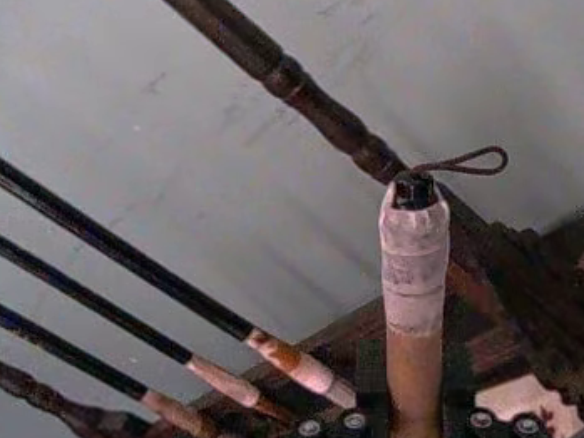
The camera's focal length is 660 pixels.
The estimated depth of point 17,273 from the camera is 55 cm.
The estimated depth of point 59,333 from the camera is 60 cm.
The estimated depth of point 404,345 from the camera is 15 cm.
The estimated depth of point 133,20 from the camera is 34 cm.
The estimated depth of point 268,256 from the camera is 46 cm.
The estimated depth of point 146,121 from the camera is 39 cm.
